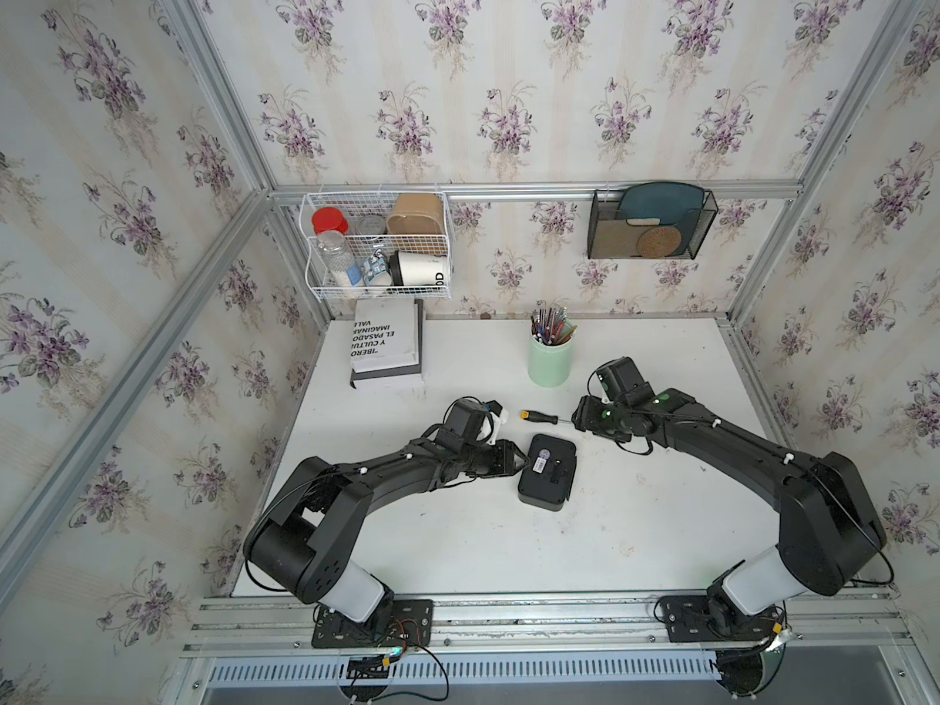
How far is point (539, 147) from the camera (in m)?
0.929
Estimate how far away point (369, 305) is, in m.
1.144
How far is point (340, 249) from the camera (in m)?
0.867
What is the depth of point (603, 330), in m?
1.218
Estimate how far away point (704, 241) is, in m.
0.986
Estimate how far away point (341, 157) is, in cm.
93.6
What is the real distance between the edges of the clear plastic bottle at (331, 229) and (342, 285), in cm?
11.7
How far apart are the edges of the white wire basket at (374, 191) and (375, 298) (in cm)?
23.5
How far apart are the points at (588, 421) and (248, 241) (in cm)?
75.6
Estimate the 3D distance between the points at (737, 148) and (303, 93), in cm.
89.6
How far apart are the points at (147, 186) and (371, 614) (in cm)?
74.1
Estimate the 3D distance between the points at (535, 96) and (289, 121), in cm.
50.0
